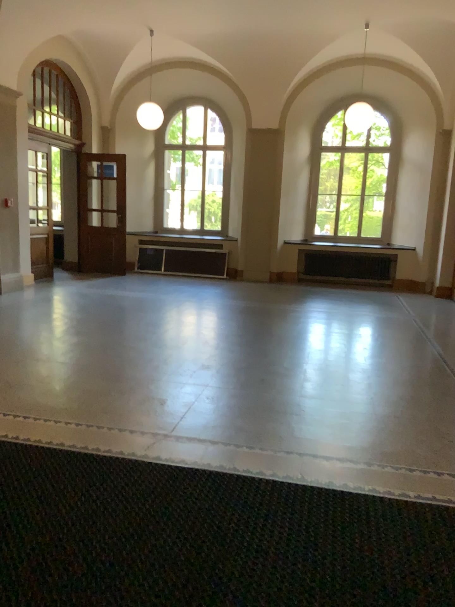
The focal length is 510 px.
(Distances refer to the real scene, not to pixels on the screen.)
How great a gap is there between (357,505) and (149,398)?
1.90 metres

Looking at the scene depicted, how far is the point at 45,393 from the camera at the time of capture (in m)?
4.00

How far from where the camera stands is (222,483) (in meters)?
2.82

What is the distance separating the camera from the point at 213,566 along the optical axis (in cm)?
214

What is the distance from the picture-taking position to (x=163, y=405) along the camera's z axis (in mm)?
3895

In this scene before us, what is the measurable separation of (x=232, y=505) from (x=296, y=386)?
1921 millimetres

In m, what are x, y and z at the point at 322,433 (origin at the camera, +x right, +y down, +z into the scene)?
(0.66, 0.95, 3.51)

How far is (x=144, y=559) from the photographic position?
2166mm

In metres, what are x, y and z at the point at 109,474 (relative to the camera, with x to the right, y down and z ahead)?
(-0.66, 1.00, 2.86)

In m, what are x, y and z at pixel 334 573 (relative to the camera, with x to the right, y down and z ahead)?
(0.45, 1.16, 2.13)

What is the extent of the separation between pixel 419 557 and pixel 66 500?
5.60ft

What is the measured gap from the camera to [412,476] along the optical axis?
9.78 feet

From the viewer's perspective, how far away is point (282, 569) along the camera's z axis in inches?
84.4

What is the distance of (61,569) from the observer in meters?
2.09

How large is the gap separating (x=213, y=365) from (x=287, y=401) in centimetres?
102

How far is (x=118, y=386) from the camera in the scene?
4234mm
